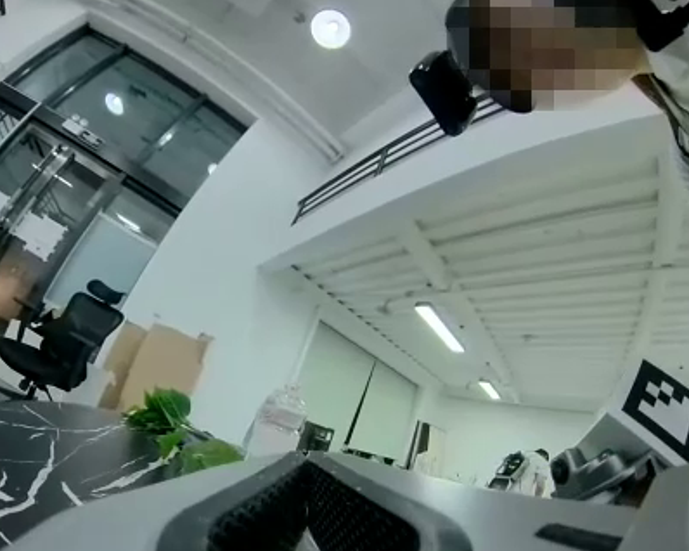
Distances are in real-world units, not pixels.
[request] Measure the straight-line distance from the spot at pixel (450,236) to the spot at pixel (173,354).
[reply] Around 3.05 m.
[request] Measure the straight-line distance from the spot at pixel (296,319) to the spot at pixel (459,453).
[reply] Around 4.96 m.
[request] Measure the straight-line distance from the spot at pixel (127,200) to the spot at pixel (312,347).
[reply] Around 3.37 m.
[request] Looking at this photo, is the spot at pixel (296,319) or the spot at pixel (450,236) farther from where the picture was taken?
[reply] The spot at pixel (296,319).
[request] distance from camera to the spot at pixel (312,347)?
[reply] Around 3.96 m.
[request] depth from camera for the spot at pixel (459,453)
[reply] Around 5.01 m.
